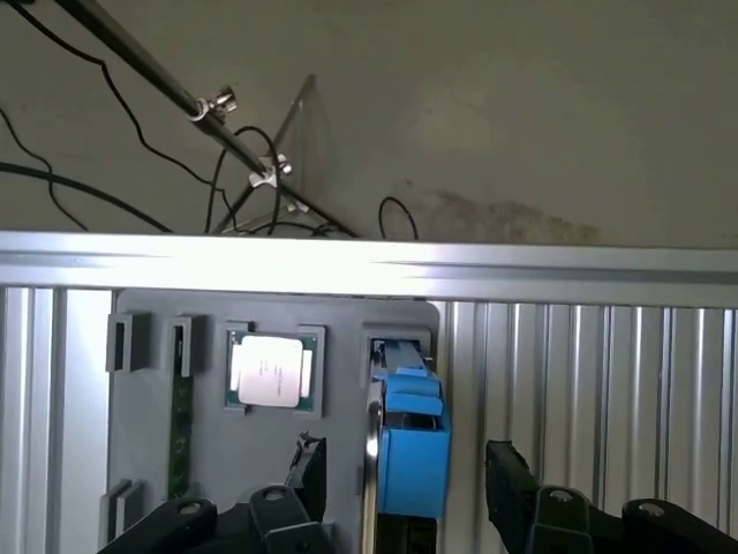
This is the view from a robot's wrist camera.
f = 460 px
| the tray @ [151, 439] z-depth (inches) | 11.3 |
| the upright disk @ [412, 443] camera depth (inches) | 5.3 |
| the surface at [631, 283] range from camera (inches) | 11.5 |
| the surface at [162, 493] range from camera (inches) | 11.3 |
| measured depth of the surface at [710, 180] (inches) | 44.5 |
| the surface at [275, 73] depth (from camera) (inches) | 45.5 |
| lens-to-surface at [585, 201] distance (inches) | 44.7 |
